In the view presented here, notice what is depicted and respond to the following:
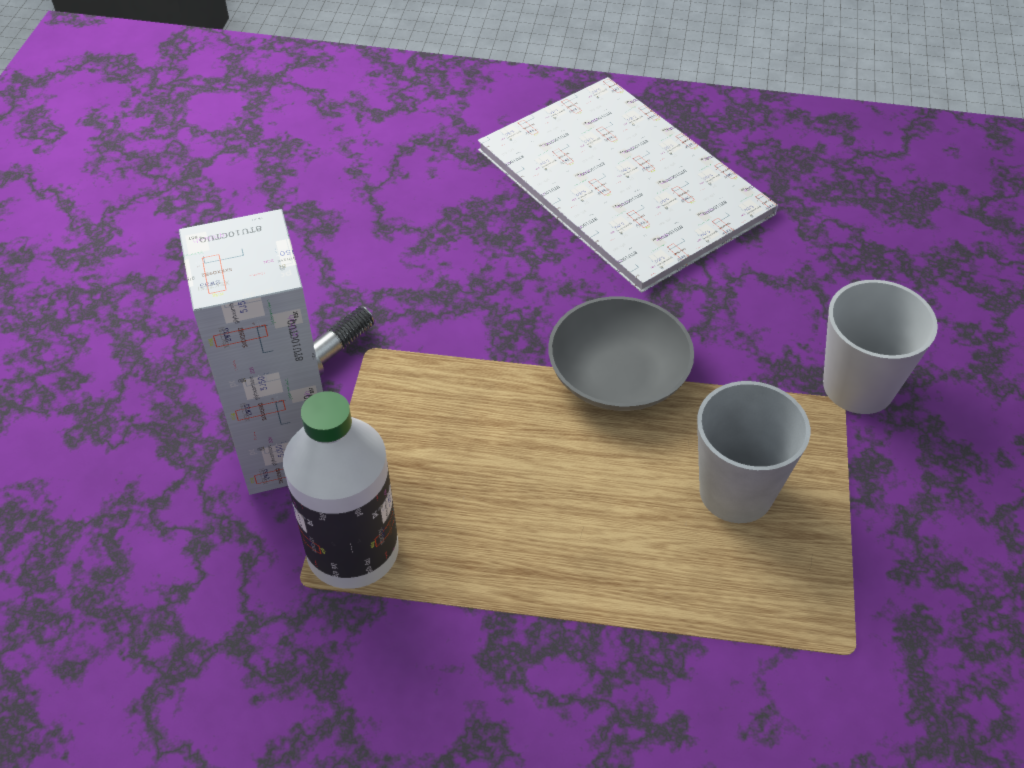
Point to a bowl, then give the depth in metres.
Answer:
(621, 353), 0.968 metres

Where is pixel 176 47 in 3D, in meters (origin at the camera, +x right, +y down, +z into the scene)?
(-0.350, -0.351, 1.243)

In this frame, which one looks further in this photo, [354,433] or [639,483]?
[639,483]

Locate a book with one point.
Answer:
(627, 182)

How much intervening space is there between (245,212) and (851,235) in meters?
0.546

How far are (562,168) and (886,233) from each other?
29.8 cm

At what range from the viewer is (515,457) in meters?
0.907

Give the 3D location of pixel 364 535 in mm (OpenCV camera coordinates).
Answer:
(-98, 101, 790)

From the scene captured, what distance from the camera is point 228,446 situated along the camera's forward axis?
3.004 feet

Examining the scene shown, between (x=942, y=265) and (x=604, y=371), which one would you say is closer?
(x=604, y=371)

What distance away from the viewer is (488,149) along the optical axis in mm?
1120

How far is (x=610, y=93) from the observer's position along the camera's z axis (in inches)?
46.18

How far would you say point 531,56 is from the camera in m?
2.368

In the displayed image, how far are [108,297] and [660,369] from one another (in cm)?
47.1

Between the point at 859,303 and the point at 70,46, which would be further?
the point at 70,46

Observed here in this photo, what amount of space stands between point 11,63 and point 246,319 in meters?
0.658

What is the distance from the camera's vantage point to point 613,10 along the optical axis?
2468 mm

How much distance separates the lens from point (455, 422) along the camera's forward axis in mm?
929

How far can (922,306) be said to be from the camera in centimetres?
90.0
